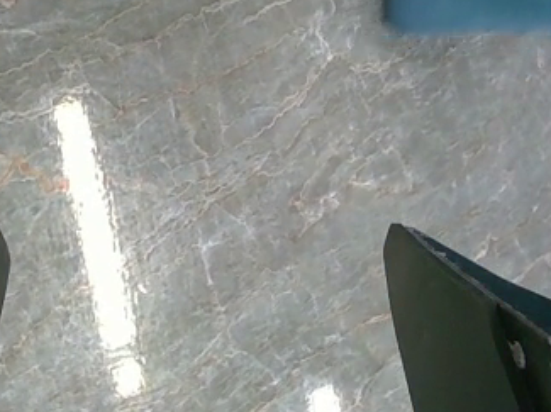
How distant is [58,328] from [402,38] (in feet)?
0.793

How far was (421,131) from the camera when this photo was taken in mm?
402

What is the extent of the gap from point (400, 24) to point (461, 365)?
11.35 inches

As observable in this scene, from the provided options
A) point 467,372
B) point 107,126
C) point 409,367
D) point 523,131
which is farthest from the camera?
point 523,131

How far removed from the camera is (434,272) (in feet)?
0.401

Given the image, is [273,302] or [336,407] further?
[336,407]

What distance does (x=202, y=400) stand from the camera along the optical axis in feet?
1.179

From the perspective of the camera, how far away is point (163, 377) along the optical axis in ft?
1.126

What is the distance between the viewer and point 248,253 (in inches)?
13.96

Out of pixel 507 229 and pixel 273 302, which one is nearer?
pixel 273 302

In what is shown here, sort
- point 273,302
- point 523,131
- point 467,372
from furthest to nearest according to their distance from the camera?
point 523,131 > point 273,302 > point 467,372

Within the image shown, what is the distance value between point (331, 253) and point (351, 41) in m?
0.118

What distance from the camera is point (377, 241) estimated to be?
0.402 metres

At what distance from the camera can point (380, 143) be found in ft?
1.272

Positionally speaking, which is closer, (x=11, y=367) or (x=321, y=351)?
(x=11, y=367)

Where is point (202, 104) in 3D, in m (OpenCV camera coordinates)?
(-0.036, -0.050, 0.321)

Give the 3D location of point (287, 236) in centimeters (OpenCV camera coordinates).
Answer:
(0.6, 1.6, 36.6)

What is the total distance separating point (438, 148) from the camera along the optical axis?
413 millimetres

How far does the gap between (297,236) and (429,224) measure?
3.85 inches

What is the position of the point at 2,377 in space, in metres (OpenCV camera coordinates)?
(-0.125, 0.078, 0.296)

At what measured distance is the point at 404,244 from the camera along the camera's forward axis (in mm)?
140

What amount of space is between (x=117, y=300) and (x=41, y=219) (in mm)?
57

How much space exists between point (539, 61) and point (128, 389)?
12.90 inches
